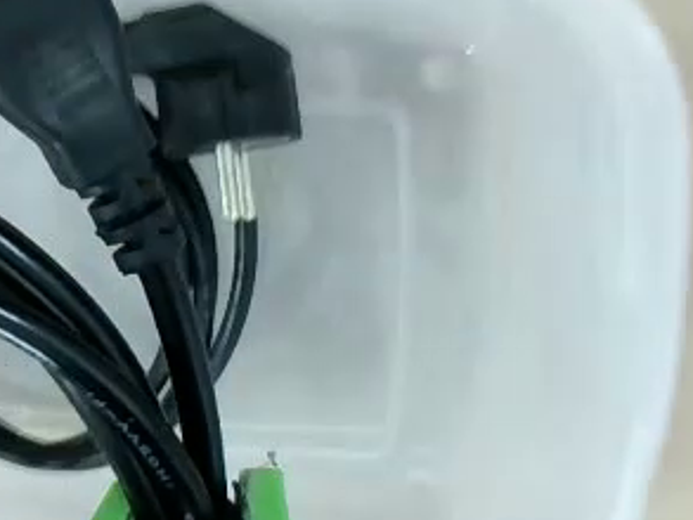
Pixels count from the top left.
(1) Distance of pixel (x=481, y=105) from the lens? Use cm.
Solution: approx. 25.0 cm
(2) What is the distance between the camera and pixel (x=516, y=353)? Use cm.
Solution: approx. 27.7 cm
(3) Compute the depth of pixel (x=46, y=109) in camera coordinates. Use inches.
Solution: approx. 4.4 in
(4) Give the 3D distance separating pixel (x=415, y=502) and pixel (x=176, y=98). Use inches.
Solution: approx. 6.7 in
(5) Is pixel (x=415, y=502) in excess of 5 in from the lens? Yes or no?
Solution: yes
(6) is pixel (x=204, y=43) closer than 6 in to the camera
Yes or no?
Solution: no
